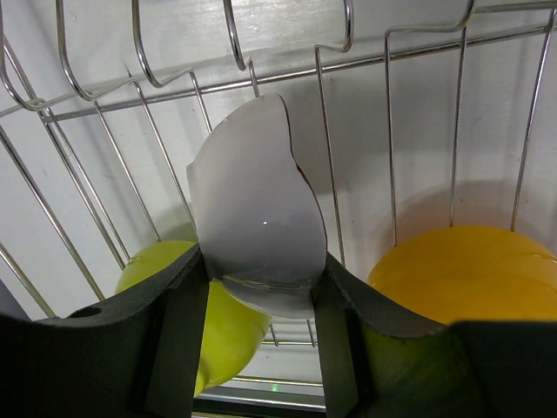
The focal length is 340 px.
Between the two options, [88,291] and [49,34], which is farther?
[88,291]

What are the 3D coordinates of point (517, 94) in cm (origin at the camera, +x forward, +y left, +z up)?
(16.6, -11.8, 5.8)

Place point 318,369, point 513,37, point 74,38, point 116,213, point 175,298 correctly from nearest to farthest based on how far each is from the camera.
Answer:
point 175,298 < point 513,37 < point 74,38 < point 116,213 < point 318,369

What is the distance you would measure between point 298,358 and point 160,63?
260 millimetres

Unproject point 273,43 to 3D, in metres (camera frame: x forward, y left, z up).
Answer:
(0.175, 0.002, 0.087)

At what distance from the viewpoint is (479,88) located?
6.60 inches

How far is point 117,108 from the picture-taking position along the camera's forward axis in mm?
209

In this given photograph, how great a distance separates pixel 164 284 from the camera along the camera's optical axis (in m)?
0.096

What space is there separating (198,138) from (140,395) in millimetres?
166

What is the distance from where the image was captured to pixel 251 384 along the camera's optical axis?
1.135 ft

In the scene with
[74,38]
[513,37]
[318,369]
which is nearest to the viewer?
[513,37]

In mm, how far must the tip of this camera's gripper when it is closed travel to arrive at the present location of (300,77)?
96

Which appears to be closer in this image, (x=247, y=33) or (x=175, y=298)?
(x=175, y=298)

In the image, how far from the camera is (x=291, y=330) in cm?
28.9

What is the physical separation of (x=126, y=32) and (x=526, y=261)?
0.782ft

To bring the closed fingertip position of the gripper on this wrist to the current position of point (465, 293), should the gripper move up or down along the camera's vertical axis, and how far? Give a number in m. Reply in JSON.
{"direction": "down", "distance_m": 0.020}

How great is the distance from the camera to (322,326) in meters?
0.112

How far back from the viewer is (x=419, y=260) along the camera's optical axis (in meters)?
0.175

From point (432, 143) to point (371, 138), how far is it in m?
0.033

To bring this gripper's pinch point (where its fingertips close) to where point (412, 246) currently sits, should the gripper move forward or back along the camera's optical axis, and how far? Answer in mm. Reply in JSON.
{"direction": "forward", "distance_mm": 34}

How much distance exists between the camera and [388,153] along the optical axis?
0.636ft

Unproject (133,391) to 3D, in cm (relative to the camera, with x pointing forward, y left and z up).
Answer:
(6.8, 2.9, -3.6)

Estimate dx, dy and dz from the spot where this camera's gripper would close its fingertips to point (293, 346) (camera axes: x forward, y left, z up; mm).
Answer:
(150, -20, -101)

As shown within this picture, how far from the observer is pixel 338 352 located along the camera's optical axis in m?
0.082

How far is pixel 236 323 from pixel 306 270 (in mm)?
104

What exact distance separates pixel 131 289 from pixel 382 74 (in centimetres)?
15.3
